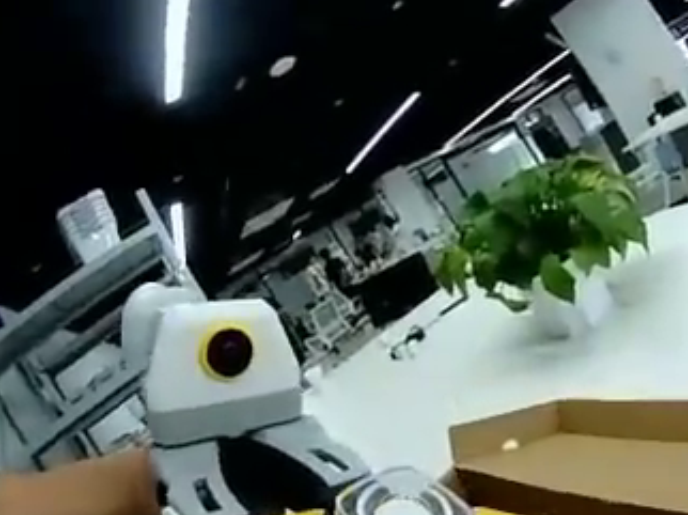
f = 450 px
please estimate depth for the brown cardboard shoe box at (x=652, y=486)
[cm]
It's 21.5cm away.

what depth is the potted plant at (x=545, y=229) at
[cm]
It's 62.4cm away.

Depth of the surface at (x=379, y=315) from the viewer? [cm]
Its depth is about 320.3cm.

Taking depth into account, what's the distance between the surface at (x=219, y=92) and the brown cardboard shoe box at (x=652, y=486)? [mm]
The distance is about 3471mm.

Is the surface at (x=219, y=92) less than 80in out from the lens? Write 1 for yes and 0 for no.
0

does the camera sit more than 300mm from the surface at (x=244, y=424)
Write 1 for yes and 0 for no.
0

